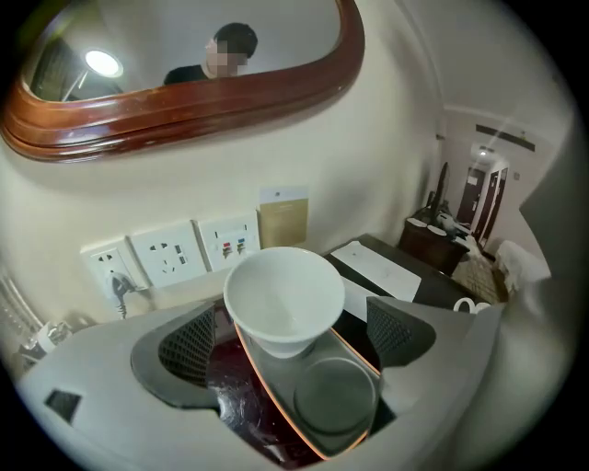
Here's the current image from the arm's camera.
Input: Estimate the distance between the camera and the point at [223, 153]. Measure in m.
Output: 0.156 m.
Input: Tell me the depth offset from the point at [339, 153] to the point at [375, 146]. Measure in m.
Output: 0.067 m.
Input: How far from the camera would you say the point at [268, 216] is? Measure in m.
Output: 0.230 m.
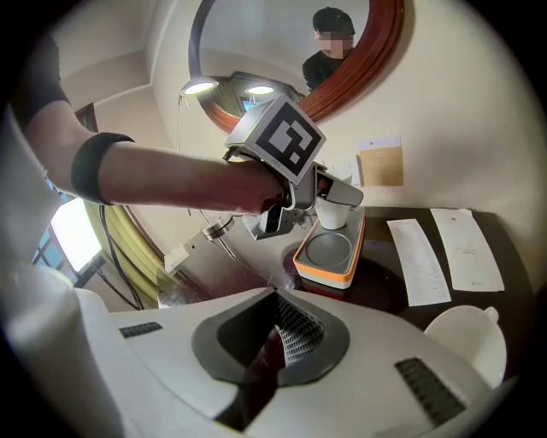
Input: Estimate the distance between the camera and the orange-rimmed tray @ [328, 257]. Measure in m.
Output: 0.192 m.
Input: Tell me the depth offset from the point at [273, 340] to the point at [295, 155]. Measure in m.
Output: -0.033 m.
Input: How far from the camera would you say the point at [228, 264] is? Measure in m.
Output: 0.338 m.
